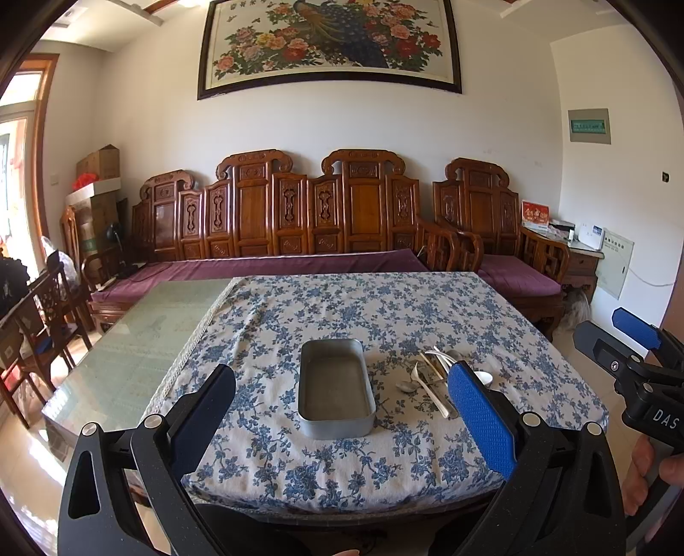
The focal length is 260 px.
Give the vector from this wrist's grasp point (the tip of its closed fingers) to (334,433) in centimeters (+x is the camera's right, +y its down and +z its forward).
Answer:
(-1.1, 18.8, 23.9)

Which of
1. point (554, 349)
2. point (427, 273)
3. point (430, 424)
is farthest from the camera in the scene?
point (427, 273)

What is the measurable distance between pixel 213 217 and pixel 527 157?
2.340m

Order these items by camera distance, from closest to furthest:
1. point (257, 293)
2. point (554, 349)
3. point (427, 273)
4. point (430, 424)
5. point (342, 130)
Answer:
point (430, 424) → point (554, 349) → point (257, 293) → point (427, 273) → point (342, 130)

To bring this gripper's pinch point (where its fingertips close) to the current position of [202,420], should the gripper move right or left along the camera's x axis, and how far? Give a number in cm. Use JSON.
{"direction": "left", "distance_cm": 5.2}

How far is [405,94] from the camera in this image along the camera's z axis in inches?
52.20

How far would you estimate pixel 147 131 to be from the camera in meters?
1.312

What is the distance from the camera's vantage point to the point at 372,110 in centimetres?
138.3

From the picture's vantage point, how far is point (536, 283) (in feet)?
3.686

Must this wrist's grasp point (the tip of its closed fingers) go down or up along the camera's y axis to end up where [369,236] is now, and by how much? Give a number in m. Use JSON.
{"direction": "up", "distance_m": 0.374}

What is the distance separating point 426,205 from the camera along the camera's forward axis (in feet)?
5.304

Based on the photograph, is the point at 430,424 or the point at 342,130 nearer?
the point at 430,424

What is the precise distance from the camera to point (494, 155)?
1469mm

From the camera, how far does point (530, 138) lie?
4.548 feet

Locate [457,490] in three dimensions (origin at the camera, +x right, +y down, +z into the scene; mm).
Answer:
(178, 307, 288)

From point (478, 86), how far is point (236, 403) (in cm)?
220.6

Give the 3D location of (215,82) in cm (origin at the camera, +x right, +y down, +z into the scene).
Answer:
(-86.3, -142.6, 121.2)

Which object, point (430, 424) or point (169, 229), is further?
point (169, 229)

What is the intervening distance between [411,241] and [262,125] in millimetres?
1236

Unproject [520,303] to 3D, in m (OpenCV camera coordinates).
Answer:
(0.902, 0.064, 1.101)

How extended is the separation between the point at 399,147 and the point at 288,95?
0.799m

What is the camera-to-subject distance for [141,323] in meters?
0.669

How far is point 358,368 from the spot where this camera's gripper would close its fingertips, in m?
0.424

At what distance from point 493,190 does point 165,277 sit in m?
2.195

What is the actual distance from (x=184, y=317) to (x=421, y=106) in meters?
1.767

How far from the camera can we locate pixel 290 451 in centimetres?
35.5

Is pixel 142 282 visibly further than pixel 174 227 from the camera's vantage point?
No
